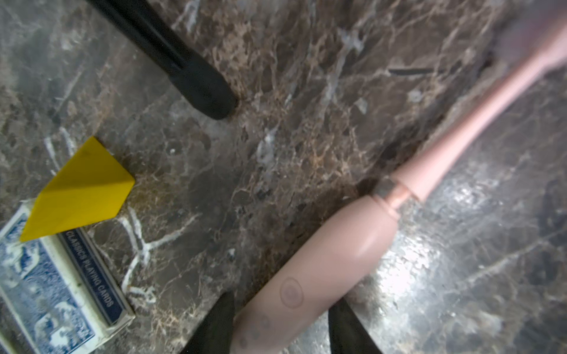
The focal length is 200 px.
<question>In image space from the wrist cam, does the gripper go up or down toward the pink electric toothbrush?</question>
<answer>up</answer>
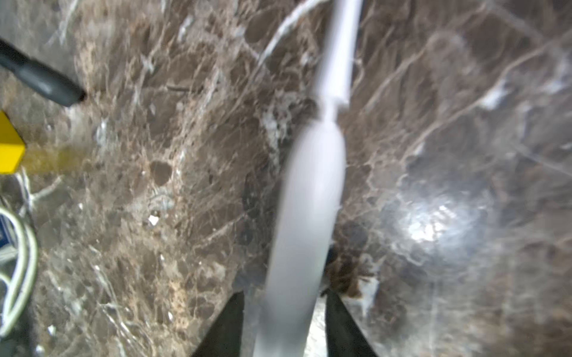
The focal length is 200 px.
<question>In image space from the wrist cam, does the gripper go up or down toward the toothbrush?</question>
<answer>up</answer>
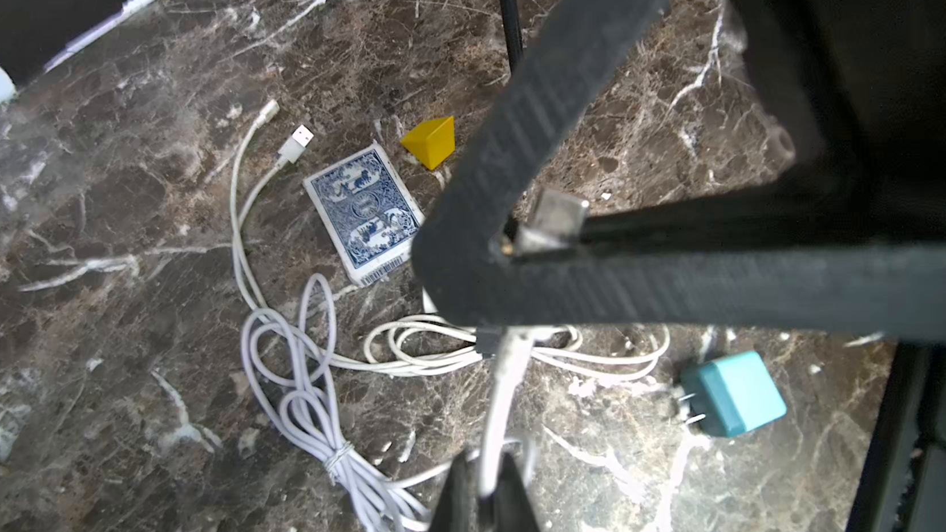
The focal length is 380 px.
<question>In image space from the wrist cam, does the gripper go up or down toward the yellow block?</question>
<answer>up</answer>
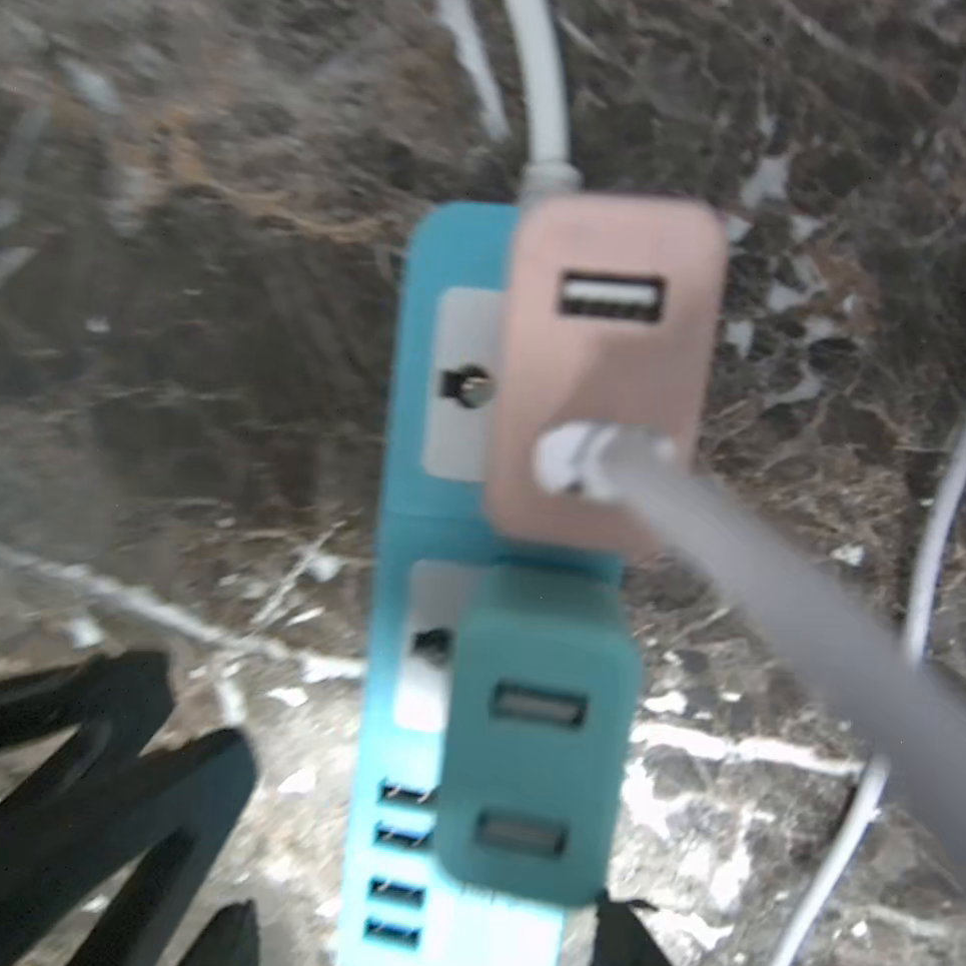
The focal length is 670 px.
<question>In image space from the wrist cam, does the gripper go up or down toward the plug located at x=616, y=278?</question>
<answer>up</answer>
